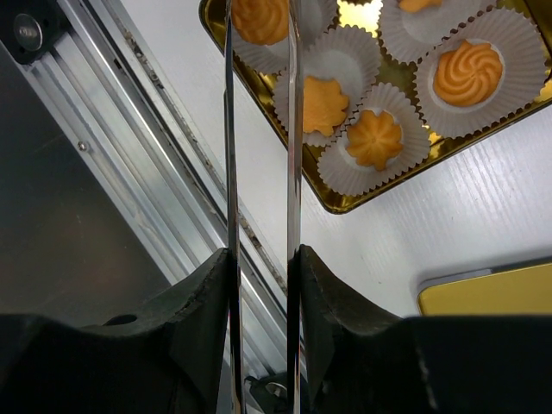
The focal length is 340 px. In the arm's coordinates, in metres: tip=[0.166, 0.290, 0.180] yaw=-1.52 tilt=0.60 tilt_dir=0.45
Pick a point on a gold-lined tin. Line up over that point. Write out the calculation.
Gold-lined tin: pixel (398, 73)
Where the gripper would land: (310, 187)
Offset right in the image ≈ 0.055 m
Offset up in the image ≈ 0.077 m
Image right, in the arm's axes = (cos(yaw), sin(yaw)) = (cos(-1.52), sin(-1.52)) = (0.051, -0.999)
Image up, in the arm's axes = (-sin(yaw), cos(yaw)) = (0.999, 0.051)
Move = offset right × image right + offset up × image up = 0.055 × (0.051, -0.999) + 0.077 × (0.999, 0.051) = (0.080, -0.051) m
Target = tip + move = (0.166, 0.290) + (0.080, -0.051) = (0.246, 0.239) m
Length of the move = √(0.080² + (-0.051)²) = 0.095 m
Already lined up (within 0.02 m)? 0.095 ≥ 0.02, so no
